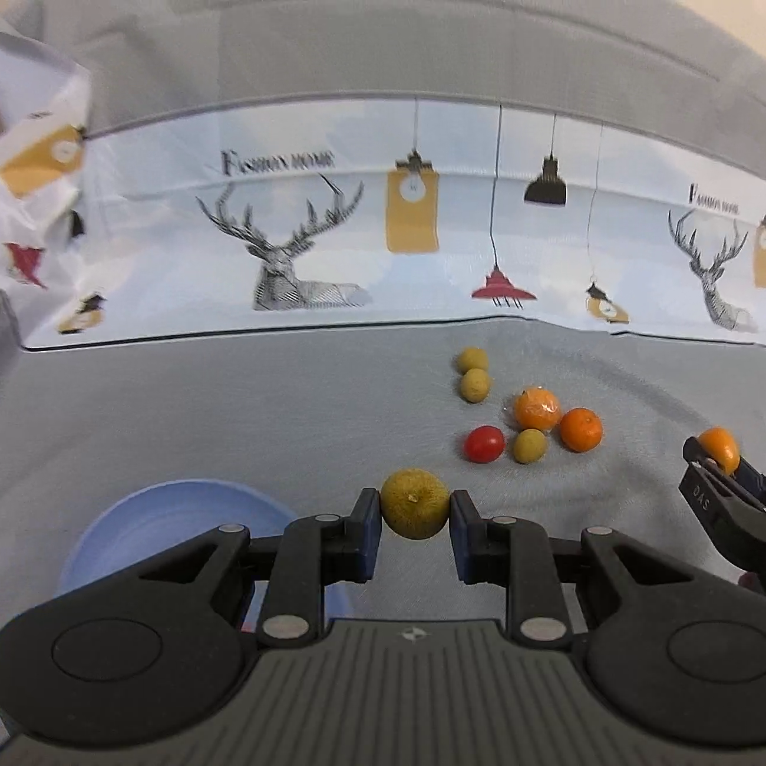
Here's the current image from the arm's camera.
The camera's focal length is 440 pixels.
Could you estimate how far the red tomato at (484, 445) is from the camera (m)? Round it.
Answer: 0.33 m
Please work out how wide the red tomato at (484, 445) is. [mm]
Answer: 31 mm
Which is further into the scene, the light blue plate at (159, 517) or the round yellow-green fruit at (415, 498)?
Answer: the light blue plate
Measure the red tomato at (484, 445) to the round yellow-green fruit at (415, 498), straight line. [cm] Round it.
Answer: 20 cm
